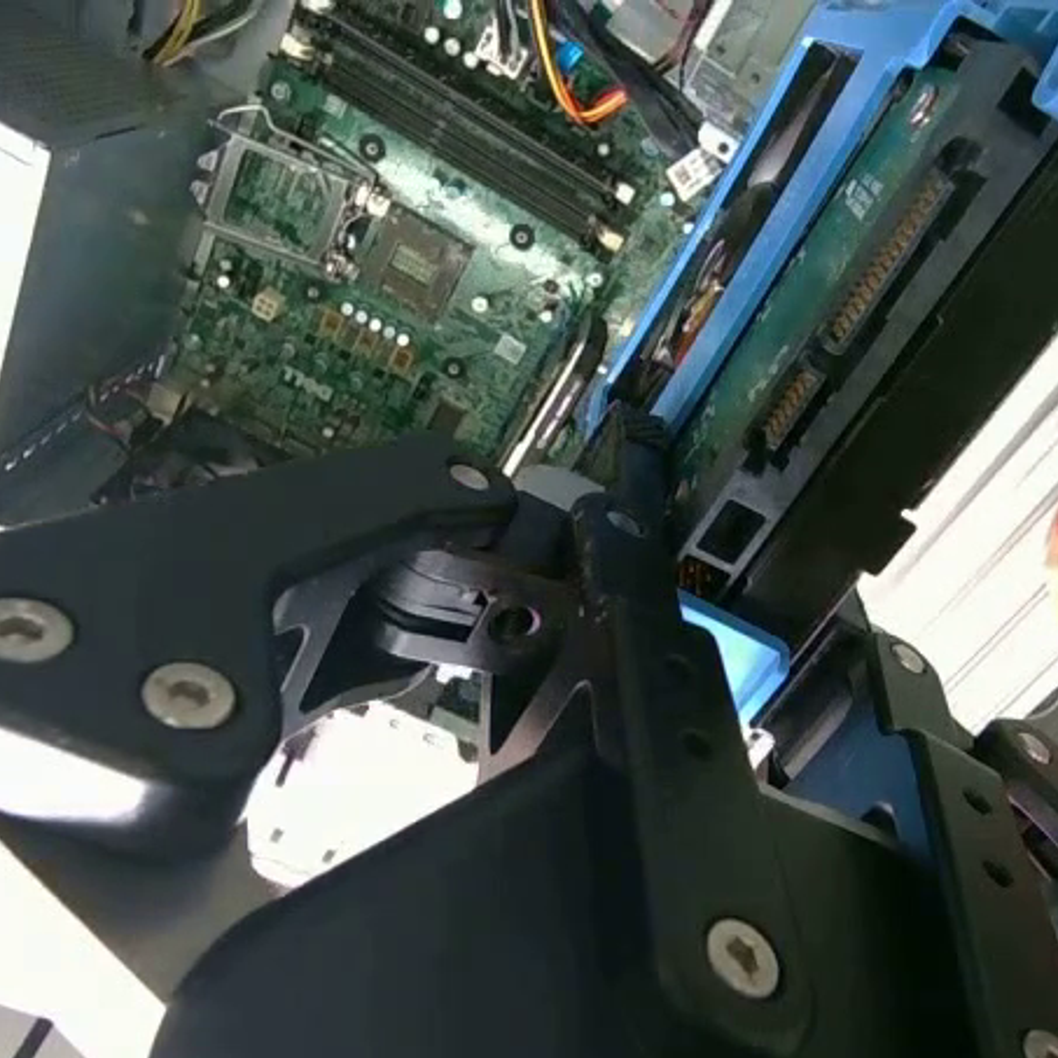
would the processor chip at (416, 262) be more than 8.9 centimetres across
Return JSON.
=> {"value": false}
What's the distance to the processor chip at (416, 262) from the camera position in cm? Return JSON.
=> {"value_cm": 43.3}
